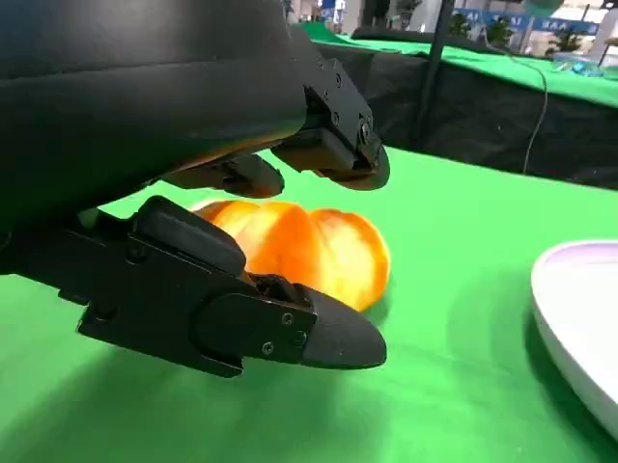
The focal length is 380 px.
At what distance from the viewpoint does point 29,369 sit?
13.5 cm

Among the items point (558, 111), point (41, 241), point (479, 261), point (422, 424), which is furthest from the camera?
point (558, 111)

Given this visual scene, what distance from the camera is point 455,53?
83.2cm

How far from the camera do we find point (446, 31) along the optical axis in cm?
74.1

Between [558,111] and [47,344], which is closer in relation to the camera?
[47,344]

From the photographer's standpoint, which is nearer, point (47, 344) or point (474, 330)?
point (47, 344)

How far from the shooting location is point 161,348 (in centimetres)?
8.5

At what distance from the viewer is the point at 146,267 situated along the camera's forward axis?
0.08 m

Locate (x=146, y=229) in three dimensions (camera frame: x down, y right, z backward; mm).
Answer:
(-1, -37, -84)

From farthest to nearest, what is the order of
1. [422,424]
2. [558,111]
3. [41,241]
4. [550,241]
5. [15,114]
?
1. [558,111]
2. [550,241]
3. [422,424]
4. [41,241]
5. [15,114]

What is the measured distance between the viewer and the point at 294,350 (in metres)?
0.10

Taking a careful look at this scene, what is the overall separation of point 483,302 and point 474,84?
0.71 m

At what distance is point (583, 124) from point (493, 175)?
18.89 inches

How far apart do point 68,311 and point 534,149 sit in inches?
34.30

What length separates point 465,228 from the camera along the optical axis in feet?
0.94

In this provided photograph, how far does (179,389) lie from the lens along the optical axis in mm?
134

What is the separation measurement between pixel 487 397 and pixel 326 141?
0.12 metres

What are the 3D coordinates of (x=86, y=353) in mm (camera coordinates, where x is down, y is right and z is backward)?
(47, -87, -144)

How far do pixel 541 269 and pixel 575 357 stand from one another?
2.55 inches

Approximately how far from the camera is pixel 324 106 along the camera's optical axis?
0.11m

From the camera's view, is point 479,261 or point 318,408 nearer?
point 318,408

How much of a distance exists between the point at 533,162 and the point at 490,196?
1.795 ft

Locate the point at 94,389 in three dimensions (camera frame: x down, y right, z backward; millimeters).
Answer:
(55, -76, -131)
